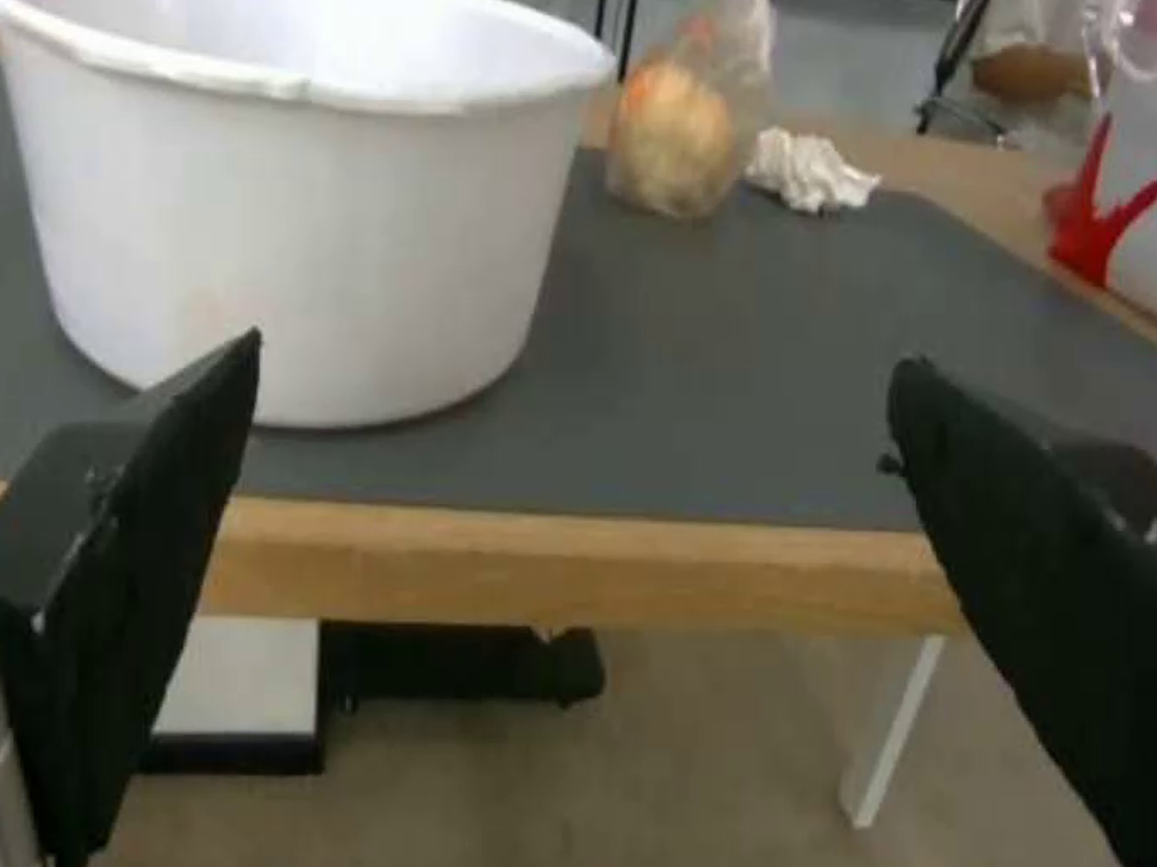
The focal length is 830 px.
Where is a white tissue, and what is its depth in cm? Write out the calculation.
Pixel: (799, 172)
Edges: (791, 206), (830, 141)
Apparent size = sqrt((830 - 791)^2 + (206 - 141)^2) = 76 px
Physical size: about 4.9 cm
Distance from the camera = focal length * physical size / apparent size = 830 * 4.9 / 76 = 53.5 cm
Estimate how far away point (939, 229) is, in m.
0.587
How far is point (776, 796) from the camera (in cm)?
126.0
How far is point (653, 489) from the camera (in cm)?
29.1
